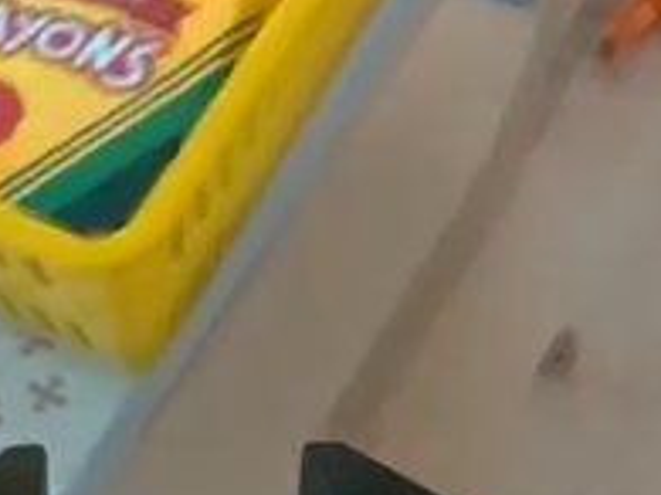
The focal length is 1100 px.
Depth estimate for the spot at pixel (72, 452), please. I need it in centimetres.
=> 17
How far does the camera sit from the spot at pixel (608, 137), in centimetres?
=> 39
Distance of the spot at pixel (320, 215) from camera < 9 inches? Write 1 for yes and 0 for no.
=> 0
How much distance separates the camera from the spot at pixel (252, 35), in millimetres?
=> 191
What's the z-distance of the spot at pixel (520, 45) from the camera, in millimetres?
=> 414
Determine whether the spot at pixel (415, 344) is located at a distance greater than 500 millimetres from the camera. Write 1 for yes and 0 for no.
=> 0
